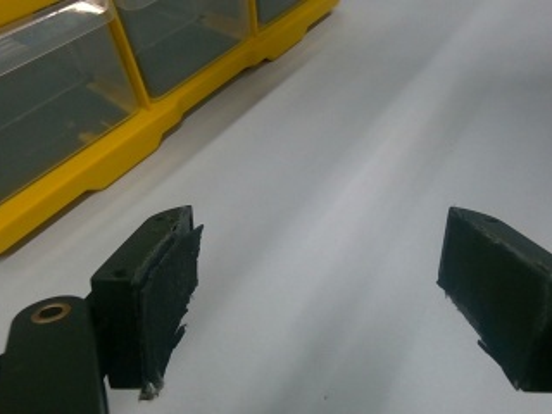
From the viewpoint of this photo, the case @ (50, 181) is 23.1 centimetres away.
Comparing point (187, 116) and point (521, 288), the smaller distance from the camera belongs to point (521, 288).
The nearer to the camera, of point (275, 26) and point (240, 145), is point (240, 145).
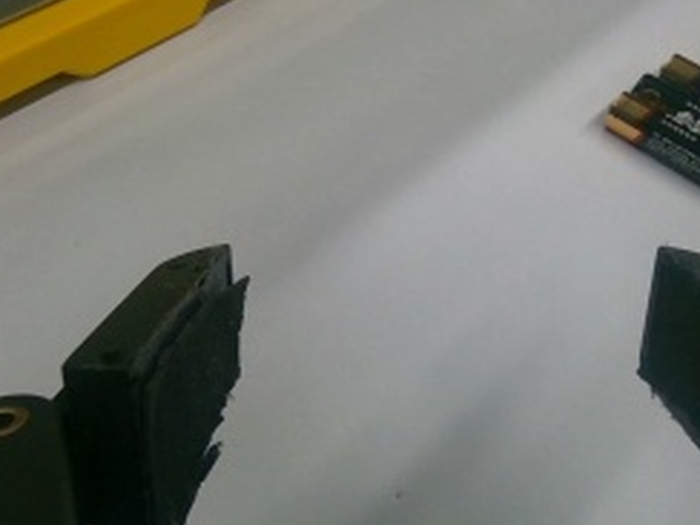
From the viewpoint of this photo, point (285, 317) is 19.1 centimetres away.
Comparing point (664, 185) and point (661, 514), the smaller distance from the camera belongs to point (661, 514).
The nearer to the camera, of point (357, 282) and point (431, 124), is point (357, 282).
